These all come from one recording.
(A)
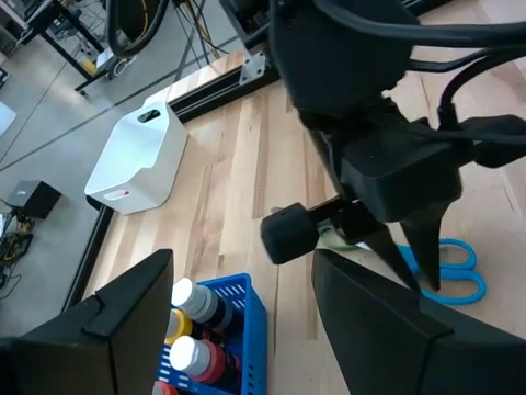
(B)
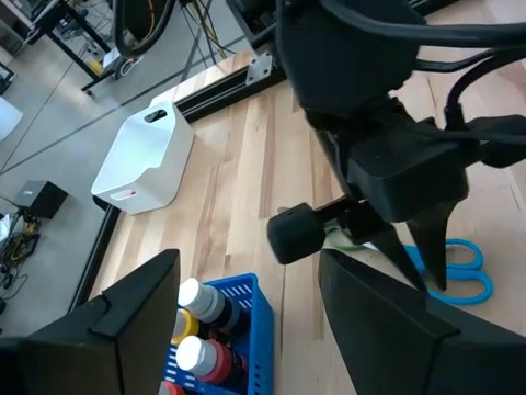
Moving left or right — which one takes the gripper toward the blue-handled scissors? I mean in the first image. right
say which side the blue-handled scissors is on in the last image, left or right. right
